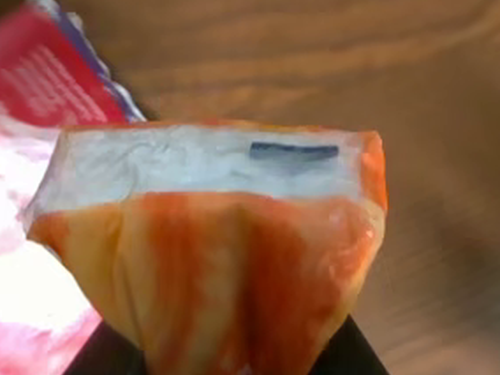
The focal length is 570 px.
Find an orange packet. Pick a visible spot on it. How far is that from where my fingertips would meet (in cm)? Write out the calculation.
Where the fingertips would meet: pixel (216, 307), depth ~ 9.5 cm
Orange packet: pixel (210, 224), depth ~ 6.9 cm
Forward = object depth - fingertip depth = 6.9 - 9.5 = -2.6 cm
Right of the fingertips ~ 0.0 cm
Down from the fingertips ~ -1.9 cm
Total distance = sqrt(forward**2 + right**2 + down**2) = sqrt((-2.6)**2 + 0.0**2 + (-1.9)**2) = 3.2 cm
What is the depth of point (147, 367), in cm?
6.8
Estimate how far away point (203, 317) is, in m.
0.071
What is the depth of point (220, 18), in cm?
31.7
